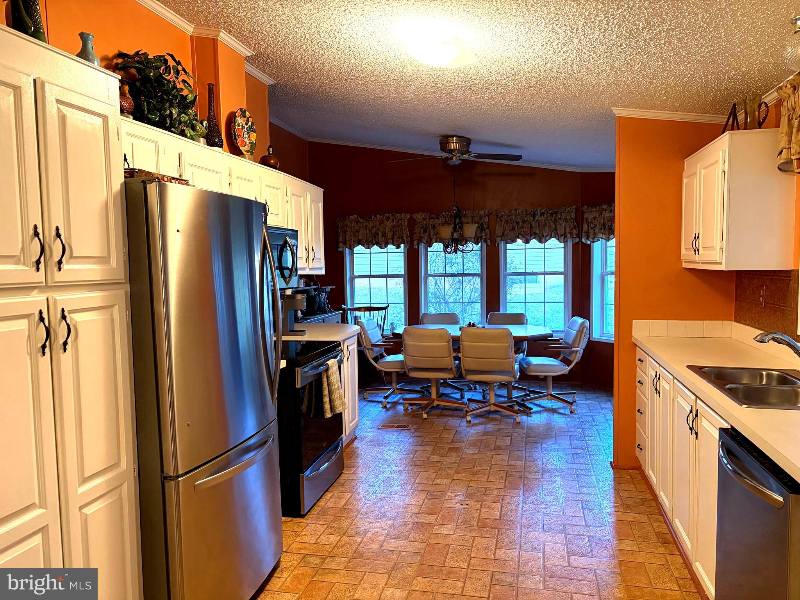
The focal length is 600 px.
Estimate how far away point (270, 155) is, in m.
3.984
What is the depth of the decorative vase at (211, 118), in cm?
342.2
